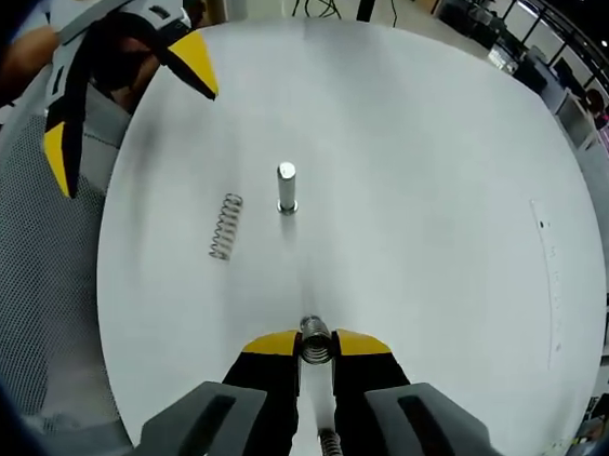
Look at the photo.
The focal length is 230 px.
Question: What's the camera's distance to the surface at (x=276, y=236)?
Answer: 18.0 centimeters.

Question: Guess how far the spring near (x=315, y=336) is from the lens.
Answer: 10.9 centimeters.

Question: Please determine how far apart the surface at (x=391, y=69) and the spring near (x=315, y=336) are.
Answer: 36.4 centimeters.

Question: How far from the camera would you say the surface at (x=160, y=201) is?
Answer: 18.4 centimeters.

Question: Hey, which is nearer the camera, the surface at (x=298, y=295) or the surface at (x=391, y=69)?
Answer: The surface at (x=298, y=295).

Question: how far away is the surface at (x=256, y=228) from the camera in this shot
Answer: 18.1 centimeters.

